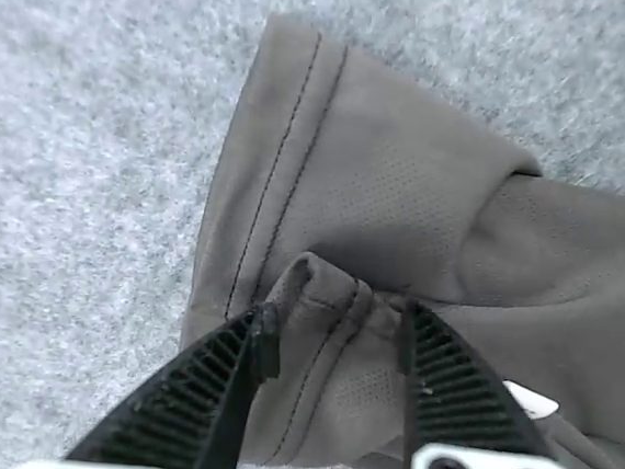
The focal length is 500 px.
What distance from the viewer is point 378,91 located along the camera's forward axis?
12.1cm

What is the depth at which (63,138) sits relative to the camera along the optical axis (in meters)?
0.132

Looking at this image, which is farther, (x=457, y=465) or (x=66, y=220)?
(x=66, y=220)

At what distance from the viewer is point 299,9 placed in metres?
0.122

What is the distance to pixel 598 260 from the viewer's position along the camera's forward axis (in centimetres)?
13.9

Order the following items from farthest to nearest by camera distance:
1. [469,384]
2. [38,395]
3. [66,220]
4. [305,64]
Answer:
[38,395] > [66,220] > [305,64] > [469,384]

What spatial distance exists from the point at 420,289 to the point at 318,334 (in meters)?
0.031

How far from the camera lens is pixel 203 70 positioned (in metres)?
0.127

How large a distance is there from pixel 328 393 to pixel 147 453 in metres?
0.064

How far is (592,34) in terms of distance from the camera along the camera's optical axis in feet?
0.422

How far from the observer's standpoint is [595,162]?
0.465 ft

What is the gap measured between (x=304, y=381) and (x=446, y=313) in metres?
0.043

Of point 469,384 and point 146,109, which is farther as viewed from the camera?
point 146,109

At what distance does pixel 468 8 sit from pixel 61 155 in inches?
4.41

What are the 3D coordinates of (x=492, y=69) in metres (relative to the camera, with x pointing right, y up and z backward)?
(0.046, 0.042, -0.131)

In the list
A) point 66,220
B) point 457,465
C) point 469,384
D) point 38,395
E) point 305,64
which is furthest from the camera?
point 38,395

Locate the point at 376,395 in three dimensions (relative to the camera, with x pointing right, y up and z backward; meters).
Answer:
(0.017, -0.044, -0.137)

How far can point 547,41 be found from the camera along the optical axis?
129mm

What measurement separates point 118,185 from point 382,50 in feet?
0.260

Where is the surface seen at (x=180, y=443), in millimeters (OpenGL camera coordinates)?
(-22, -36, -84)

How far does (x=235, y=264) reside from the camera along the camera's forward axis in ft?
0.440

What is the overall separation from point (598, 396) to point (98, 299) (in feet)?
0.507

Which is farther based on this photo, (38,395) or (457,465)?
(38,395)
